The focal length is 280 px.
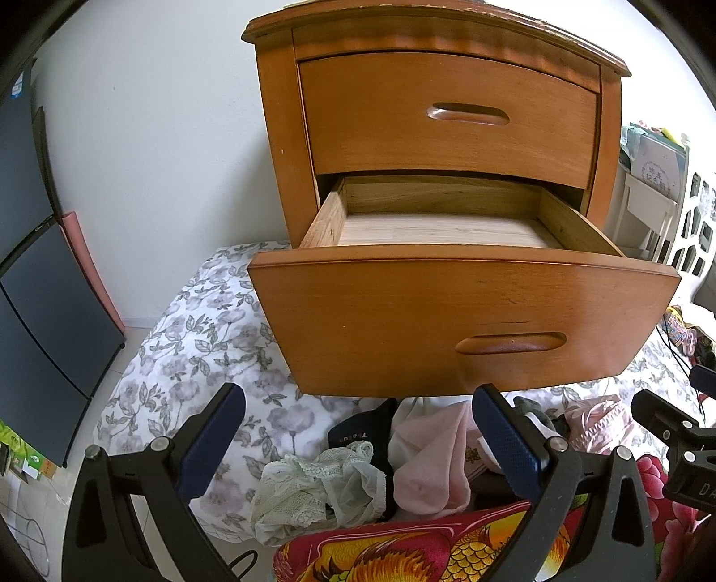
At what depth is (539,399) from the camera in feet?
1.082

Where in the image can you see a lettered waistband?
(354, 439)

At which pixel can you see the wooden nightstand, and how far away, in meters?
[448, 112], 0.238 meters

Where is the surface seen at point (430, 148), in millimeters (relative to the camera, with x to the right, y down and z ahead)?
(85, -184, 270)

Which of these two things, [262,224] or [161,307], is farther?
[161,307]

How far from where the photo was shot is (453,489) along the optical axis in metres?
0.170

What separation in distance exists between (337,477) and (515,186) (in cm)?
49.7

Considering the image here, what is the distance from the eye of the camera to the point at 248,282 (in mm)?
631

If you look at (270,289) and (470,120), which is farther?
(470,120)

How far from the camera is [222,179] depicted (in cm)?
68.1

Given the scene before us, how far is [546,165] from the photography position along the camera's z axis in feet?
0.829

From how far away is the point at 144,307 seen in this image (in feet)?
3.667

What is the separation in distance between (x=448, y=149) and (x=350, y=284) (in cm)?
22.8

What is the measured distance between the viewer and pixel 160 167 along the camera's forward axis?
0.646 metres

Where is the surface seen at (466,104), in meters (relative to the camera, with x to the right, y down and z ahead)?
(0.124, -0.228, 0.227)

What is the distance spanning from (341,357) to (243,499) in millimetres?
253

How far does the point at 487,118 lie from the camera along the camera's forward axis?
23.3 cm

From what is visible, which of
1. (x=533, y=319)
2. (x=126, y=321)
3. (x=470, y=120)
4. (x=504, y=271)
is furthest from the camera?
(x=126, y=321)

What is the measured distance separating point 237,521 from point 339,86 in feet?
1.736
